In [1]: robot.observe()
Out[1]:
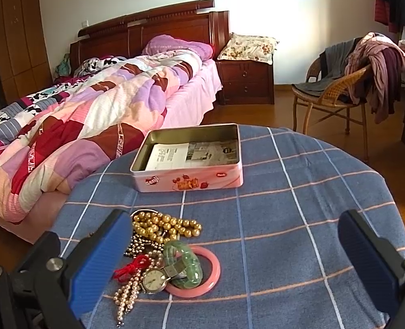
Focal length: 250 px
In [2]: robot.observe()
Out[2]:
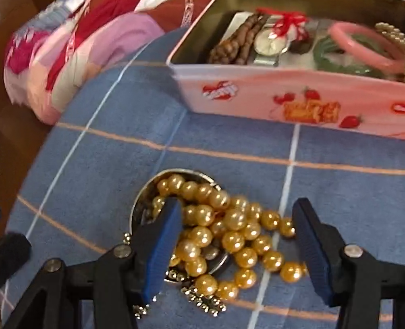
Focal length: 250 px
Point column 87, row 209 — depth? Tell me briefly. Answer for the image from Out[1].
Estimated at 0.41 m.
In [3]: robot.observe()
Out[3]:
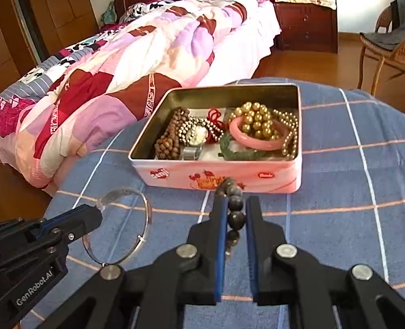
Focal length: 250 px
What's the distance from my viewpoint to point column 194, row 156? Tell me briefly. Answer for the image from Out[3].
Around 0.31 m.
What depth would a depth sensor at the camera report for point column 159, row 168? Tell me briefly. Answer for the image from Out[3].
That's 0.28 m.
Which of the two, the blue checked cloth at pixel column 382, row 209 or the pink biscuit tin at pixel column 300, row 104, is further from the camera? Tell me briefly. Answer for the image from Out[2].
The more distant is the pink biscuit tin.
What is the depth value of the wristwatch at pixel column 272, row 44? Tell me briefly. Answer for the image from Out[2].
I'd say 0.19 m.
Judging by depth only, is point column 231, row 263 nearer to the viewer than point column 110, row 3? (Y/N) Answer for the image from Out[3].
Y
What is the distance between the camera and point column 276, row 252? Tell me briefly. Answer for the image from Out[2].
Roughly 0.12 m from the viewpoint.
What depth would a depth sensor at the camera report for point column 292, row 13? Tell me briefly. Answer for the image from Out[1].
I'd estimate 2.02 m.
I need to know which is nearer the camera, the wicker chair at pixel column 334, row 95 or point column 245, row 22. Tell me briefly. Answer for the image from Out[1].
It looks like the wicker chair at pixel column 334, row 95 is nearer.
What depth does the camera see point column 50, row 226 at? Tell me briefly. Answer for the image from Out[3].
The depth is 0.16 m.
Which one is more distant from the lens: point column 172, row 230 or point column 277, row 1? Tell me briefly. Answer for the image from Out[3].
I think point column 277, row 1.
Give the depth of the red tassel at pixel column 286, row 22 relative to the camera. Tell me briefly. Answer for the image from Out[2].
I'd say 0.18 m.
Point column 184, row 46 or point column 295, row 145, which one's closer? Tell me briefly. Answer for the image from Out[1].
Point column 295, row 145 is closer to the camera.
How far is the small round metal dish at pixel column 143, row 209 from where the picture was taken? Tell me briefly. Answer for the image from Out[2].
0.15 m, roughly.
